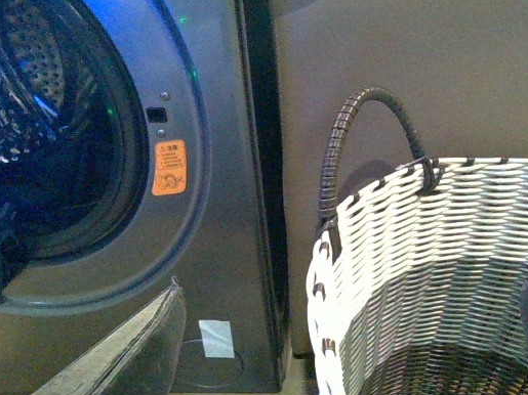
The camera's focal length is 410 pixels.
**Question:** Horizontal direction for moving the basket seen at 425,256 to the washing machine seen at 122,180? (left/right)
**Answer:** Left

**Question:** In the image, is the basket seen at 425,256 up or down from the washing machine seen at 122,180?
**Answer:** Down

